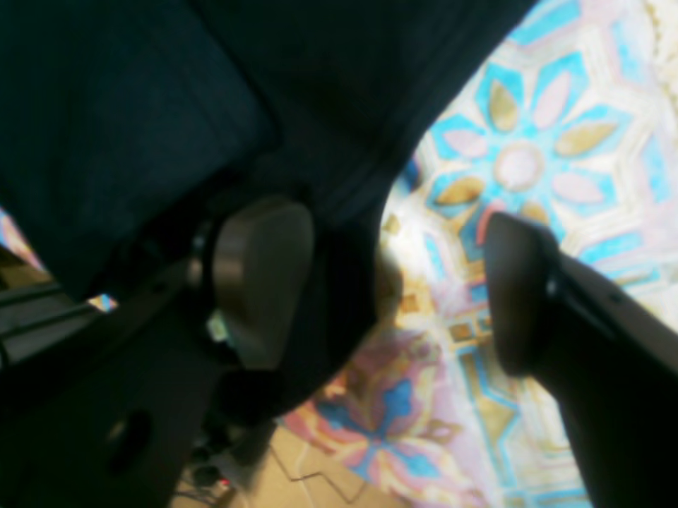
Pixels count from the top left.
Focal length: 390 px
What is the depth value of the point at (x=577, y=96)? 4.5 in
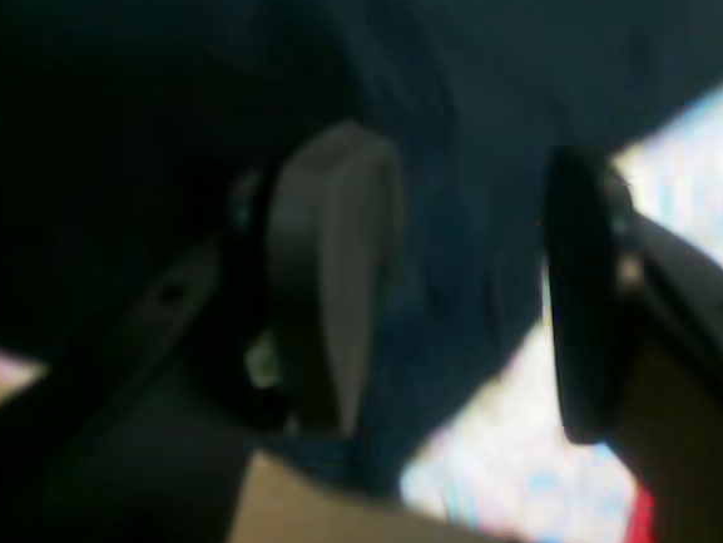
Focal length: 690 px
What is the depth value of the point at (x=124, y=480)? 2.8 in
